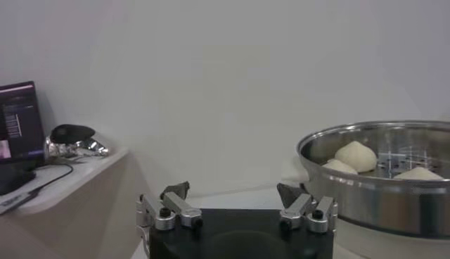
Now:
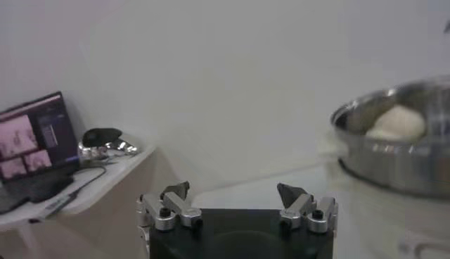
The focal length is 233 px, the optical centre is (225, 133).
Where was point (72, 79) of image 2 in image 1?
[48, 71]
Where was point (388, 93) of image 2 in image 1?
[348, 129]
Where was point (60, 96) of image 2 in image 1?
[32, 86]
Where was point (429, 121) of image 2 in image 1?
[379, 158]
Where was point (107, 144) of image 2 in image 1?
[78, 142]
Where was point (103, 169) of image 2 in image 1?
[70, 168]
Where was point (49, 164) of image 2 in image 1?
[8, 156]
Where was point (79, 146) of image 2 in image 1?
[46, 141]
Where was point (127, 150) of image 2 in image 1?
[98, 150]
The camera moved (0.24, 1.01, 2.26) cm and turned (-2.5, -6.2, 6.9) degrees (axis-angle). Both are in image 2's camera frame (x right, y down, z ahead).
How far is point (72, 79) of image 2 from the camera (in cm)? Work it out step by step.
Match in image 1: (48, 71)
Lens distortion: small
With the camera's turn undone = (48, 71) rotated by (2.5, 6.2, -6.9) degrees = (77, 84)
Disparity in x = 77 − 72 = 5 px, too small to triangulate
Depth by eye ≈ 72.1 cm
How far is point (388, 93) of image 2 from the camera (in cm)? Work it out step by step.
Match in image 1: (348, 129)
Lens distortion: small
With the camera's turn undone = (348, 129) rotated by (2.5, 6.2, -6.9) degrees = (381, 101)
Disparity in y = 101 − 93 = 8 px, too small to triangulate
Depth by eye ≈ 44.8 cm
